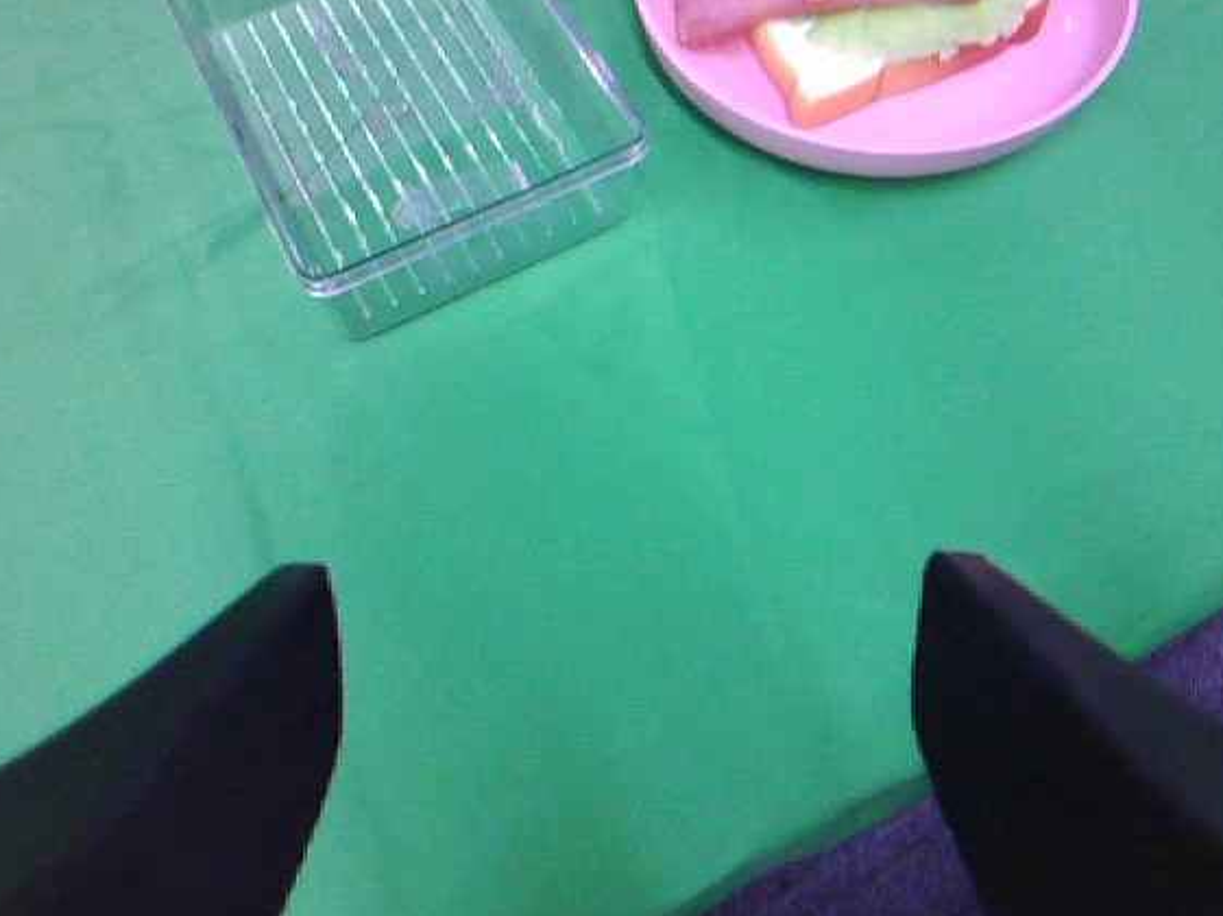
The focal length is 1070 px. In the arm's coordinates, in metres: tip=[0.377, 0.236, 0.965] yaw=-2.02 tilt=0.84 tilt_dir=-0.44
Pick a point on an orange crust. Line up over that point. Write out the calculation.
Orange crust: pixel (901, 77)
Going straight down, the gripper lands at: (604, 811)
Error right in the image ≈ 0.118 m
Error up in the image ≈ 0.276 m
Image right, in the arm's axes = (cos(yaw), sin(yaw)) = (cos(-2.02), sin(-2.02)) = (-0.434, -0.901)
Image up, in the arm's axes = (-sin(yaw), cos(yaw)) = (0.901, -0.434)
Move = error right × image right + error up × image up = 0.118 × (-0.434, -0.901) + 0.276 × (0.901, -0.434) = (0.197, -0.226) m
New position = tip + move = (0.377, 0.236) + (0.197, -0.226) = (0.574, 0.010) m
Length of the move = √(0.197² + (-0.226)²) = 0.300 m
Lined up already (within 0.02 m)? 0.300 ≥ 0.02, so no
